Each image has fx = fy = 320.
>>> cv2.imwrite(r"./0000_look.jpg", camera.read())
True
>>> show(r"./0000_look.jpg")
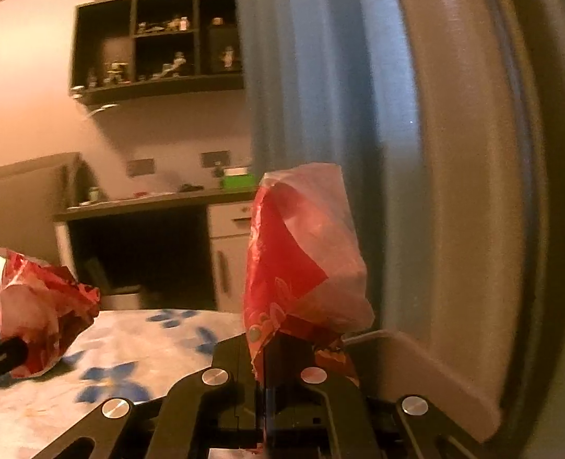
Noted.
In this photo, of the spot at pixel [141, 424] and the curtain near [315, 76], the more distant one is the curtain near [315, 76].
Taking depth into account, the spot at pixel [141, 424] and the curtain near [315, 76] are 753 millimetres apart.
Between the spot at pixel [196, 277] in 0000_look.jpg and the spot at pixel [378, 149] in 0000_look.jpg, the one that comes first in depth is the spot at pixel [378, 149] in 0000_look.jpg.
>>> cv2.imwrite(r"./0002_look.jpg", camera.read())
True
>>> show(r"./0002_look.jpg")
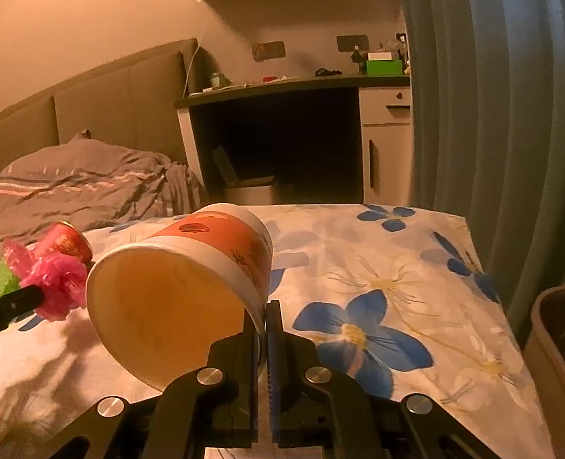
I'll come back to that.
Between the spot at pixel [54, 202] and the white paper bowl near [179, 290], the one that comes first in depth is the white paper bowl near [179, 290].
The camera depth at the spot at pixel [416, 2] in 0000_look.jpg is 379 millimetres.
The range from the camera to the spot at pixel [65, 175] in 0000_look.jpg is 1485 millimetres.
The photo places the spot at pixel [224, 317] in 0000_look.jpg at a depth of 565 millimetres.
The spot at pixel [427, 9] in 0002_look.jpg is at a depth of 775 millimetres.
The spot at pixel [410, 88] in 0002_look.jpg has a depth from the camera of 1096 millimetres.
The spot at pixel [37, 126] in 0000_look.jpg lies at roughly 1509 millimetres from the camera.
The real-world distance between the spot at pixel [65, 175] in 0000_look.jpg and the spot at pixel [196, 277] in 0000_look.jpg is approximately 951 millimetres.
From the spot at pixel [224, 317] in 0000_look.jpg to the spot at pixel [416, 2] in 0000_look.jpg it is 629 millimetres.
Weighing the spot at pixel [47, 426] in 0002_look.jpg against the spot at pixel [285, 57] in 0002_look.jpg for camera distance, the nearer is the spot at pixel [47, 426] in 0002_look.jpg.
